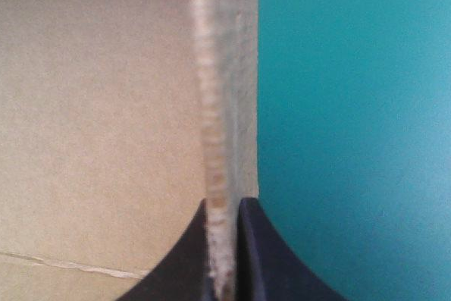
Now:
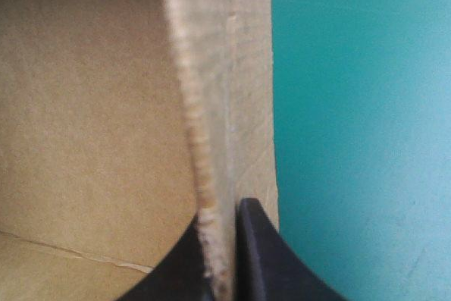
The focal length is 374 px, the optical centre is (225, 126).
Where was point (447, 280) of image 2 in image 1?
[424, 178]
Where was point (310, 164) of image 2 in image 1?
[318, 107]
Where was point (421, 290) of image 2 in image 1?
[404, 187]
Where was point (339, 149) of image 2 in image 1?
[340, 92]
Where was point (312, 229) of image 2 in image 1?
[321, 155]
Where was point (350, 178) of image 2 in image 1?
[349, 113]
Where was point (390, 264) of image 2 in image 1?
[381, 172]
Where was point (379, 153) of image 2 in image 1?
[371, 91]
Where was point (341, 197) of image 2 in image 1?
[342, 128]
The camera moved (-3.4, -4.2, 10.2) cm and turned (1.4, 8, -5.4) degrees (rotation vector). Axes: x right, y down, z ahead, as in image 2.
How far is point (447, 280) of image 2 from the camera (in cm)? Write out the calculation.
In image 1: (424, 178)
Lens distortion: small
Without the rotation = (424, 178) rotated by (-1.4, -8, 5.4) degrees = (356, 199)
Parallax in x = 356 - 447 = -91 px
Pixels from centre = 356 - 225 = 131 px
Depth = (focal length · move right - pixels from centre · move ahead) / parallax = (374 · (-3.4) - 131 · 10.2) / (-91) = (-1271.6 - 1336.2) / (-91) = -2607.8 / (-91) = 28.7 cm
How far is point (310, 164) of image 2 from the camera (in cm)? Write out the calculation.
In image 1: (318, 107)
Lens distortion: small
Without the rotation = (318, 107) rotated by (-1.4, -8, 5.4) degrees = (265, 123)
Parallax in x = 265 - 310 = -45 px
Pixels from centre = 265 - 225 = 40 px
Depth = (focal length · move right - pixels from centre · move ahead) / parallax = (374 · (-3.4) - 40 · 10.2) / (-45) = (-1271.6 - 408) / (-45) = -1679.6 / (-45) = 37.3 cm
